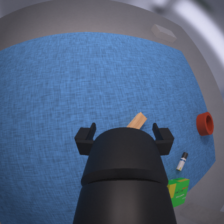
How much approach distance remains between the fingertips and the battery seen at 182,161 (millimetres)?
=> around 58mm
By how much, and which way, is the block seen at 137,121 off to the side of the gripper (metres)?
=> right: 0.036m
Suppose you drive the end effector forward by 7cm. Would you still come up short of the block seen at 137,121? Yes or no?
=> yes
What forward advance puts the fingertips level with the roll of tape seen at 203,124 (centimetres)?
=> around 16.7cm
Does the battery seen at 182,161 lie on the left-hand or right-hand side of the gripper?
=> right
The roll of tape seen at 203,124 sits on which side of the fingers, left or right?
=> right
